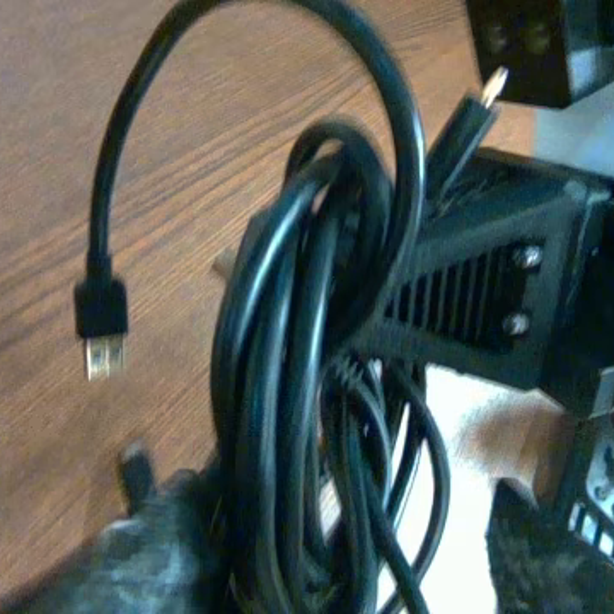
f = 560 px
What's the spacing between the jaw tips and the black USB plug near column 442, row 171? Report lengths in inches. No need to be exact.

4 inches.

